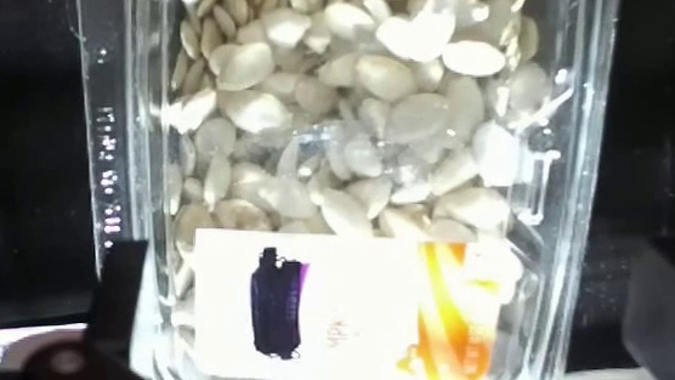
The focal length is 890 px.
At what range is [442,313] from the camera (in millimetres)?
287

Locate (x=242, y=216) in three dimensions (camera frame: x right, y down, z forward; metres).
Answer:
(-0.030, 0.008, 0.281)

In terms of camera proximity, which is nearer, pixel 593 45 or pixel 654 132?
pixel 593 45

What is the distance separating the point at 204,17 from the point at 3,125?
9.5 centimetres

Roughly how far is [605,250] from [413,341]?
97mm

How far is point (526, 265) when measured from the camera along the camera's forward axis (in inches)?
10.92

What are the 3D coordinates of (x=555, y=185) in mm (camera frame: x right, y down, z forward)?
(63, -2, 271)

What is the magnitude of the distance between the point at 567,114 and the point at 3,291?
8.60 inches

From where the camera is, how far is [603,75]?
0.257 m

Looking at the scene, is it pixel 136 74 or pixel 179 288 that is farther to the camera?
pixel 179 288

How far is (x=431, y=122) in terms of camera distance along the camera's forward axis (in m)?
0.266

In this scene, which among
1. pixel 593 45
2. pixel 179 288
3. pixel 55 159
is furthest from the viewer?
pixel 55 159

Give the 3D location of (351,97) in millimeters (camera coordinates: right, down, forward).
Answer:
(4, -27, 264)

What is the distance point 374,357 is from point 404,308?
0.021 metres

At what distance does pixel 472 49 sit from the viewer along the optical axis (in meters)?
0.261

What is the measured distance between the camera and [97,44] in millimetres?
242

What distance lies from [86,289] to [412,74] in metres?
0.160

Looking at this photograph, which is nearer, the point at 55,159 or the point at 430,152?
the point at 430,152

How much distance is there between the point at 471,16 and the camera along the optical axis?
259 millimetres

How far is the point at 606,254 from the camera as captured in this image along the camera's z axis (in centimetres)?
34.9

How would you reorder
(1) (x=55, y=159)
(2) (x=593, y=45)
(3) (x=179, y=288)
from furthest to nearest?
(1) (x=55, y=159) > (3) (x=179, y=288) > (2) (x=593, y=45)

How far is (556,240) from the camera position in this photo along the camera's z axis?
0.273 metres
